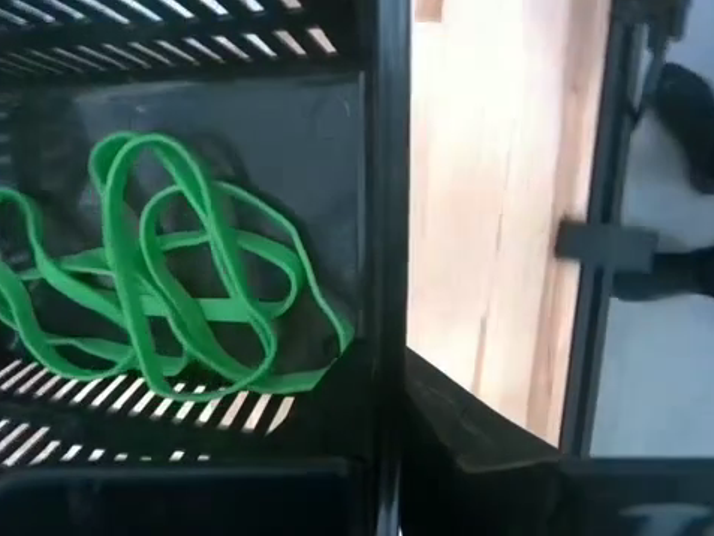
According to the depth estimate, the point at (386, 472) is 9.1 centimetres from the camera.
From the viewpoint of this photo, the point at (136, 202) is 23.1 centimetres away.
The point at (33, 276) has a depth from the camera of 25.1 centimetres.
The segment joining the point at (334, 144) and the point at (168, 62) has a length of 8.2 centimetres.
